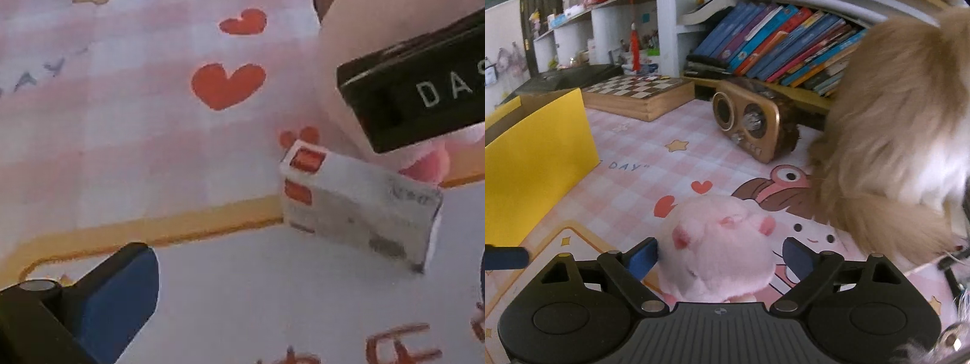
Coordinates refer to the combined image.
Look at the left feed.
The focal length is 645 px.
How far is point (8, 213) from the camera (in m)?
0.23
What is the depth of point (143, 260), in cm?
12.4
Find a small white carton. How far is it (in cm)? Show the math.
Position in the image: (364, 208)
Endpoints: (282, 180), (435, 232)
Span in pixels = sqrt((435 - 282)**2 + (232 - 180)**2) = 162 px
True span ~ 5.2 cm
Distance from the camera = focal length * true span / span in pixels = 645 * 5.2 / 162 = 20.7 cm
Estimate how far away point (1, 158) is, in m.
0.26
